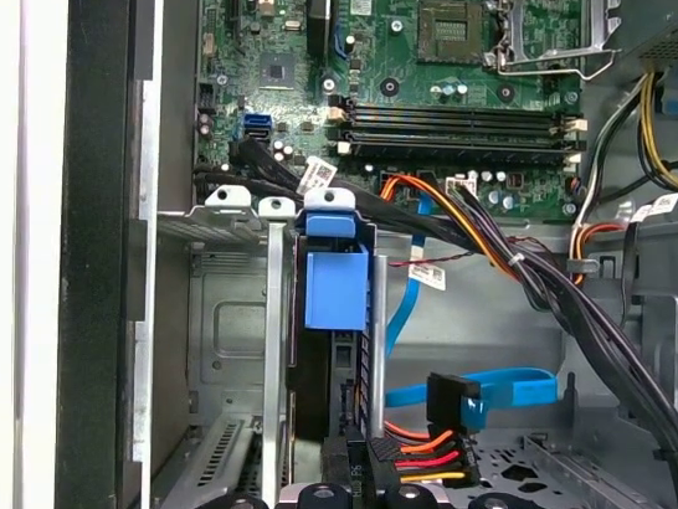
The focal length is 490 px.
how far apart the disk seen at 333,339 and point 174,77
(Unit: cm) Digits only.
16.3
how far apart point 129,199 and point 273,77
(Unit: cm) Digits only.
18.6
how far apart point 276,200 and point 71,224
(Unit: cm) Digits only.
6.4
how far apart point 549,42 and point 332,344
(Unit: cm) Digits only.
26.8
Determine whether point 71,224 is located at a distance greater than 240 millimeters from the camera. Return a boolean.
false
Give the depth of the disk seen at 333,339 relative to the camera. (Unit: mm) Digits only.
173
